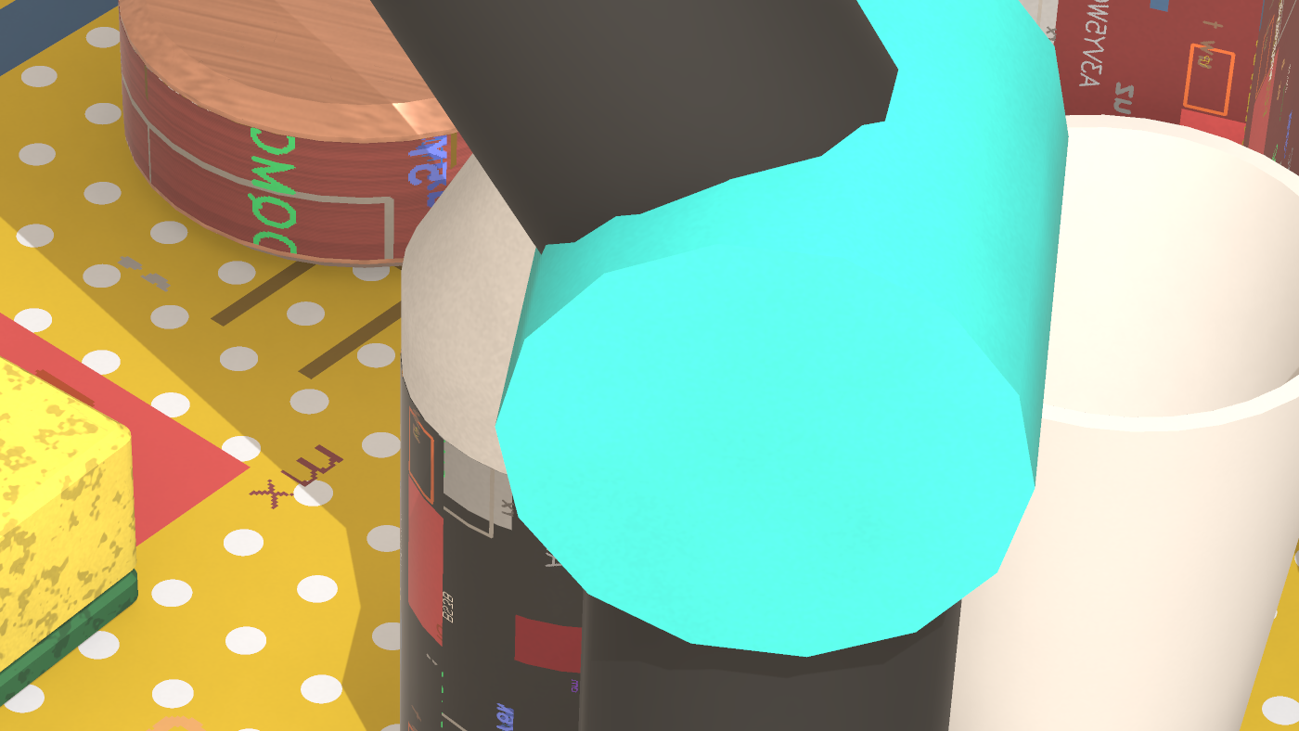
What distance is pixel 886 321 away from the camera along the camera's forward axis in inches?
20.83

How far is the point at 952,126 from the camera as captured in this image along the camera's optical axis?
551mm

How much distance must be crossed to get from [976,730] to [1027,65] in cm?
16.4

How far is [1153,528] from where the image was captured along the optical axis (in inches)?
26.52

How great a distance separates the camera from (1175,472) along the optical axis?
666mm

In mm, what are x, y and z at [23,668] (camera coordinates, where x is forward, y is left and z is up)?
(755, 97, -47)

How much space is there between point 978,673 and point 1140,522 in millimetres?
43

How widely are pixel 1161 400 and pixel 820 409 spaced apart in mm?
204

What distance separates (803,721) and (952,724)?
13.5cm

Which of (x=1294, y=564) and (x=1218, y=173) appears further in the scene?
(x=1294, y=564)

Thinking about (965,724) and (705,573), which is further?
(965,724)

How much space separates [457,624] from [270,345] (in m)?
0.143

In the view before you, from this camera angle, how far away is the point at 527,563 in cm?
67.7

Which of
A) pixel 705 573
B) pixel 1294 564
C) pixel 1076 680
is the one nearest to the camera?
pixel 705 573

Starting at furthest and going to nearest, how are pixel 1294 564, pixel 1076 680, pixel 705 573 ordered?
pixel 1294 564
pixel 1076 680
pixel 705 573

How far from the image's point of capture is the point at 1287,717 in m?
0.764

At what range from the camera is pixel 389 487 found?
79.8 cm

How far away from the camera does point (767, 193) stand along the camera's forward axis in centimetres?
53.2

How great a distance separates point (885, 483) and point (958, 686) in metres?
0.169

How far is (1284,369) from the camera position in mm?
712

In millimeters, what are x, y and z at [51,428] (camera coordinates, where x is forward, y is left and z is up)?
(751, 92, -10)

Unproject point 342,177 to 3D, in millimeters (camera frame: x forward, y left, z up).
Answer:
(824, 52, 32)
